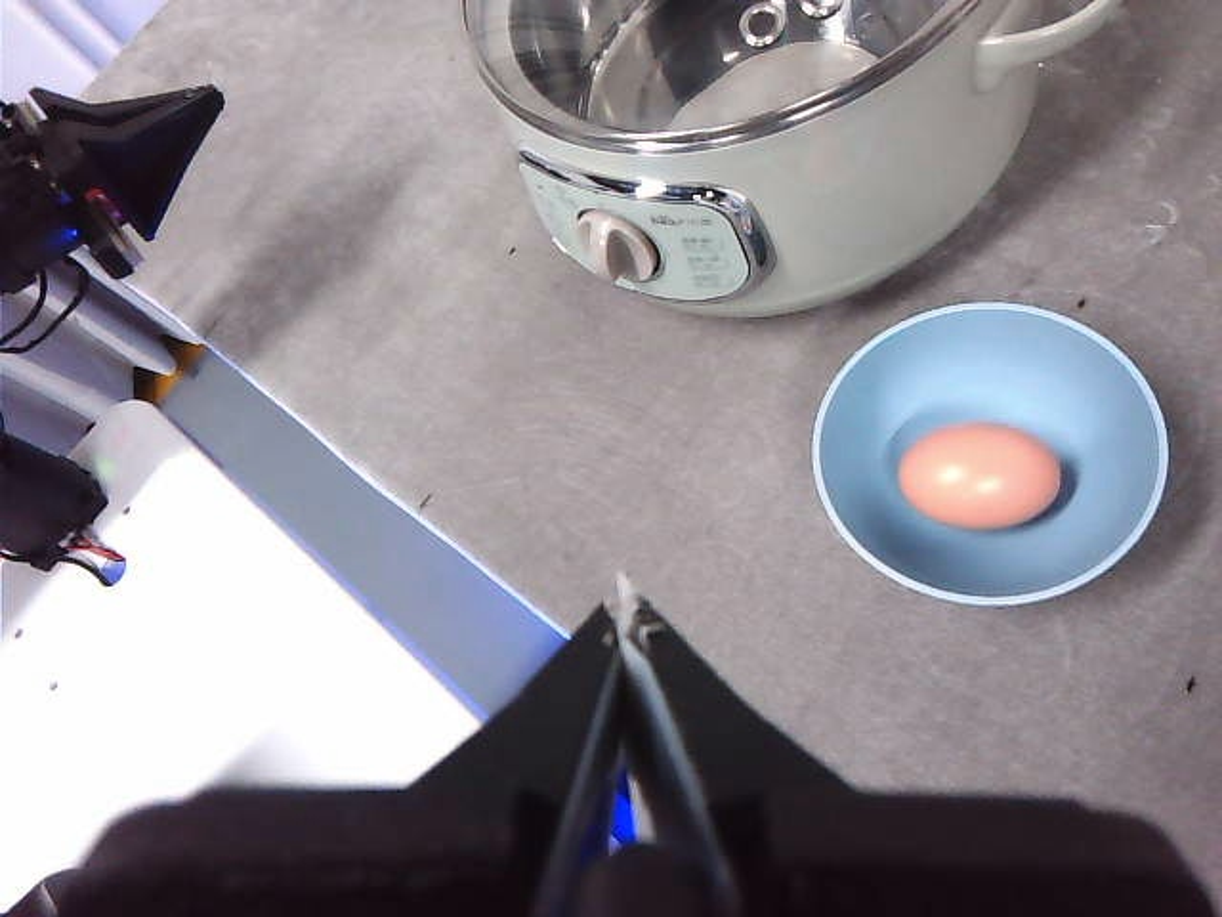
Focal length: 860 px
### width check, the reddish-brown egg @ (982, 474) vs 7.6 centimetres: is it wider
no

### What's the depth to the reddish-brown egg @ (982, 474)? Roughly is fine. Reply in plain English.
Roughly 33 centimetres.

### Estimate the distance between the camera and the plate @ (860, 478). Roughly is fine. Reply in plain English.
36 centimetres.

